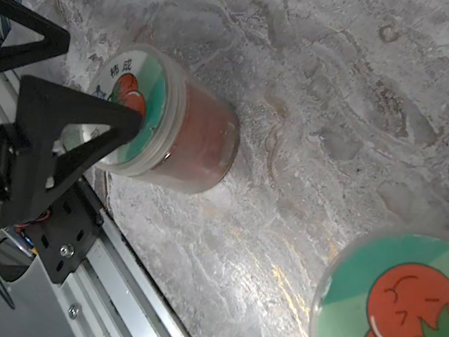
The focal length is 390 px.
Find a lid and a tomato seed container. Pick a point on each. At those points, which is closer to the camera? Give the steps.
Lid: pixel (412, 300), depth ≈ 14.9 cm
Tomato seed container: pixel (181, 152), depth ≈ 26.0 cm
Depths: 14.9 < 26.0
Closer to the camera: lid
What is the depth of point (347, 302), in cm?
16.0
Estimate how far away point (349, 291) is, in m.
0.16
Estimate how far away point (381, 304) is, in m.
0.15
